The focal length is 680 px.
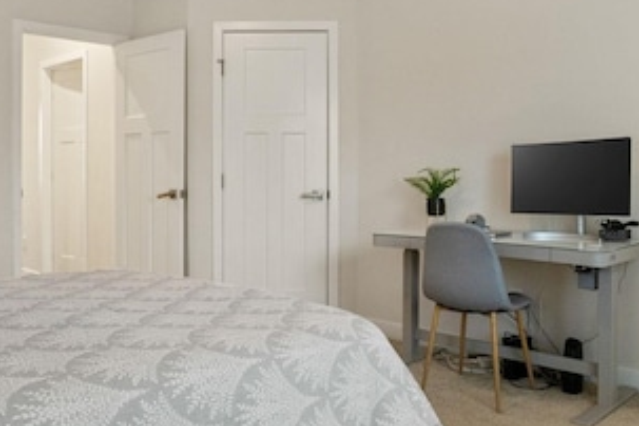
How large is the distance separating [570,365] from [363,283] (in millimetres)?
1576

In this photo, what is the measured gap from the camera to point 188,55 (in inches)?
180

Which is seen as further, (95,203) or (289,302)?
(95,203)

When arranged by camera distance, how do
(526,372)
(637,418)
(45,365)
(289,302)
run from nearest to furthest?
(45,365)
(289,302)
(637,418)
(526,372)

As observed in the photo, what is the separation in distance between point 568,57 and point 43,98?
465 cm

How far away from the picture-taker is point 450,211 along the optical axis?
414cm

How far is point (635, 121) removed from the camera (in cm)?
347

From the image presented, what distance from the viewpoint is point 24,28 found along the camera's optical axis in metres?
4.29

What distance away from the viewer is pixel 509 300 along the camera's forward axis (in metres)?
3.28

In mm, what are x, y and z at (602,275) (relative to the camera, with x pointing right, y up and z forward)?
(1249, -272, 3193)

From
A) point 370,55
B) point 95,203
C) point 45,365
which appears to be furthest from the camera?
point 95,203

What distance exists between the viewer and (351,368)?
1.88 metres

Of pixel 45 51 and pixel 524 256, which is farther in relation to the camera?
pixel 45 51

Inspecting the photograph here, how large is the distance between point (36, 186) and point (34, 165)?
8.1 inches

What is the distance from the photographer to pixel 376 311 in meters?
4.55

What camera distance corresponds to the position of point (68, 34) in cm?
455

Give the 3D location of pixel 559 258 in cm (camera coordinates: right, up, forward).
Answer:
(104, -19, 312)

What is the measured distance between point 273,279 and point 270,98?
1220 millimetres

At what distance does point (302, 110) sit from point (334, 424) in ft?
9.88

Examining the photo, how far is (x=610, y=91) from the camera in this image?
11.6 ft

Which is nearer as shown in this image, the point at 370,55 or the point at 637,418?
the point at 637,418

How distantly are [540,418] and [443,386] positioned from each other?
0.54m

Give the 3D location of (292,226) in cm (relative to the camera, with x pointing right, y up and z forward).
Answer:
(-20, -9, 458)
